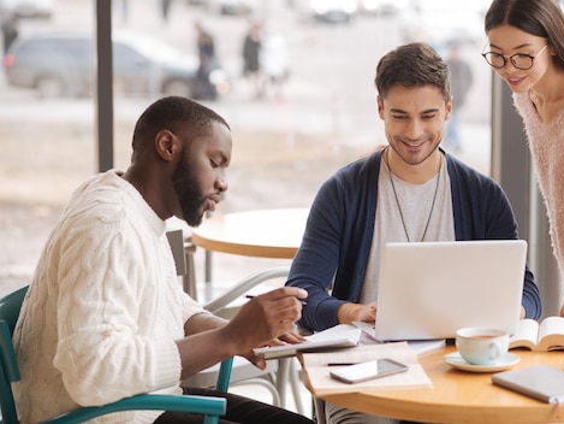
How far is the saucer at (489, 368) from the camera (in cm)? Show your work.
Edge pixels: (443, 359), (520, 360)
Real span: about 15.1 cm
Apparent span = sqrt((520 - 443)^2 + (360 - 359)^2) = 77 px
Focal length: about 1830 px
Depth = focal length * real span / apparent span = 1830 * 15.1 / 77 = 358.9 cm
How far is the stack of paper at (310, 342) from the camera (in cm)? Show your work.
Edge pixels: (253, 350), (361, 334)
Real span: about 21.8 cm
Apparent span = sqrt((361 - 253)^2 + (350 - 334)^2) = 109 px
Depth = focal length * real span / apparent span = 1830 * 21.8 / 109 = 366.0 cm
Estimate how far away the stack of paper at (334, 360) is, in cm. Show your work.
Edge pixels: (305, 373), (420, 364)
Real span: about 22.6 cm
Apparent span = sqrt((420 - 305)^2 + (373 - 364)^2) = 115 px
Depth = focal length * real span / apparent span = 1830 * 22.6 / 115 = 359.6 cm
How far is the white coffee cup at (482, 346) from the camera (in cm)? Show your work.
Edge pixels: (456, 346), (508, 346)
Real span: about 10.2 cm
Apparent span = 508 - 456 = 52 px
Depth = focal length * real span / apparent span = 1830 * 10.2 / 52 = 359.0 cm
